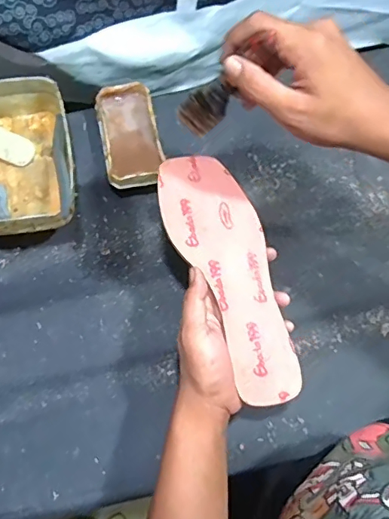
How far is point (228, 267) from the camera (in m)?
0.462
